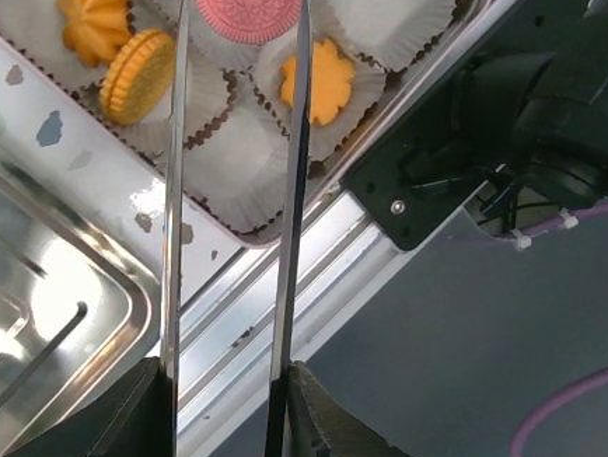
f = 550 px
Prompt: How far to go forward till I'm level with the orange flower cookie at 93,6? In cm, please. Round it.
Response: Approx. 17 centimeters.

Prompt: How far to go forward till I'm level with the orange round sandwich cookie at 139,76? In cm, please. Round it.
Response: Approx. 15 centimeters.

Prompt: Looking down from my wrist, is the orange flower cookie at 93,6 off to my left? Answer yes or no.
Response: Yes.

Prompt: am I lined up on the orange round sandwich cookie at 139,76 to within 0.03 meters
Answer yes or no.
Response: No.

